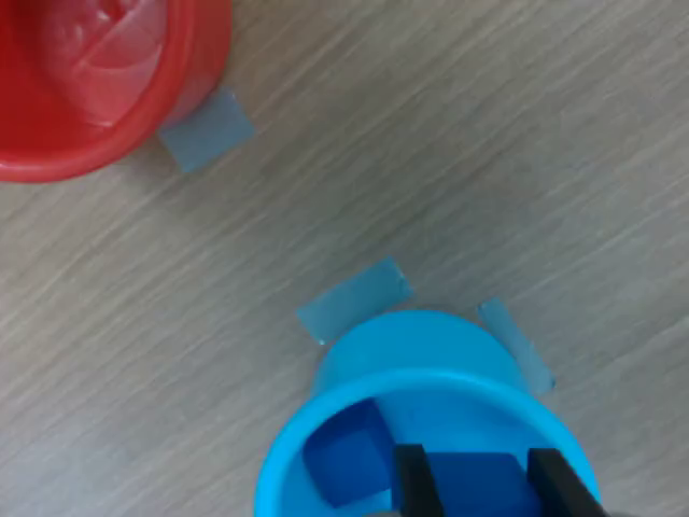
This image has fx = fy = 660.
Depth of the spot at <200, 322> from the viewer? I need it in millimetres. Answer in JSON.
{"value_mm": 260}

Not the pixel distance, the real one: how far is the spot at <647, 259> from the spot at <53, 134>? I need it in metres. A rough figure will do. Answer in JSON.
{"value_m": 0.21}

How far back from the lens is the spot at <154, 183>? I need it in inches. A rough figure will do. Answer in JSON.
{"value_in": 10}

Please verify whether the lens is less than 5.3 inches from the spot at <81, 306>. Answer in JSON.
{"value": false}

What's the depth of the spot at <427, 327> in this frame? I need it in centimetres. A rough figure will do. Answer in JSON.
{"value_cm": 23}

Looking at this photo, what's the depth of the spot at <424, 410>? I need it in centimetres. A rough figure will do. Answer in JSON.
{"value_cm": 26}

